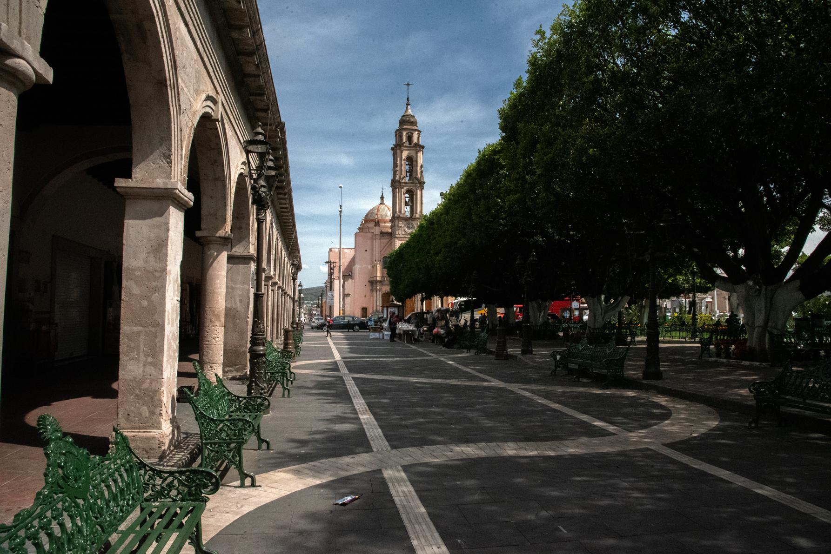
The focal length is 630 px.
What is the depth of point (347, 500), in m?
5.133
